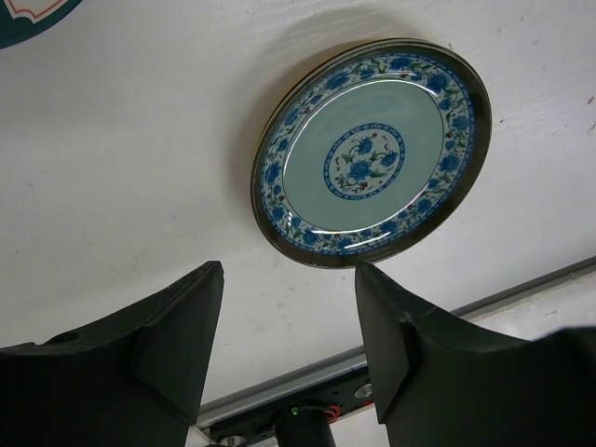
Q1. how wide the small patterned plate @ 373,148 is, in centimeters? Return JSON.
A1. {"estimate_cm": 14.4}

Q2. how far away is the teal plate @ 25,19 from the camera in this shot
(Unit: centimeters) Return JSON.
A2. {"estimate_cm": 13.4}

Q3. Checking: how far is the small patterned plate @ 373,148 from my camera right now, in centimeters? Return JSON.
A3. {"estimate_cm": 22.0}

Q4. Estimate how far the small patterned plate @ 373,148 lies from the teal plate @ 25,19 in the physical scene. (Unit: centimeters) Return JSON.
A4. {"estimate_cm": 17.2}

